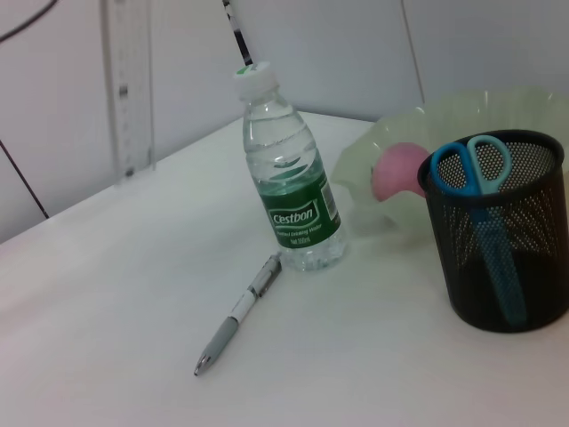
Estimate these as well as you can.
1. Depth reading at the surface at (105,118) (inches)?
about 33.4 inches
2. Depth reading at the surface at (198,232) (inches)?
about 24.1 inches
3. Depth reading at the surface at (526,62) (inches)?
about 19.9 inches
4. Depth reading at the surface at (364,20) (inches)?
about 25.8 inches
5. Depth reading at the surface at (51,378) (inches)?
about 18.2 inches
6. Depth reading at the surface at (435,276) (inches)?
about 16.2 inches
